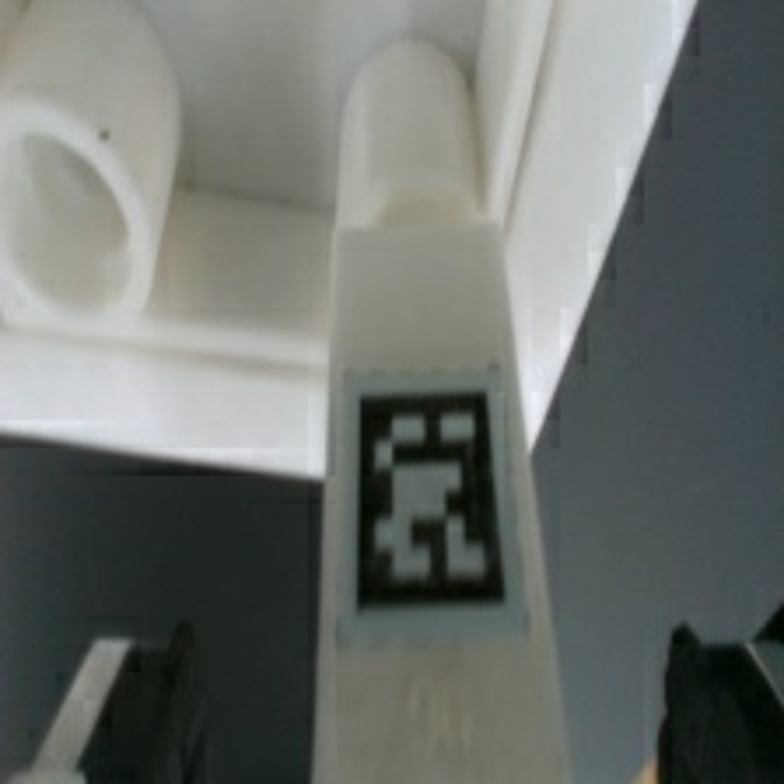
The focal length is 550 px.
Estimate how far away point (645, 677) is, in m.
0.27
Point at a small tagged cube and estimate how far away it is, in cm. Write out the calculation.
Pixel: (432, 551)
Edges: (348, 509), (509, 501)
Span in pixels = √((509 − 348)² + (509 − 501)²) = 161 px
Real span ≈ 2.3 cm
Depth = focal length × real span ÷ span in pixels = 550 × 2.3 ÷ 161 = 7.9 cm
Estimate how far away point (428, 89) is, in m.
0.12
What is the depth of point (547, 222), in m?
0.11
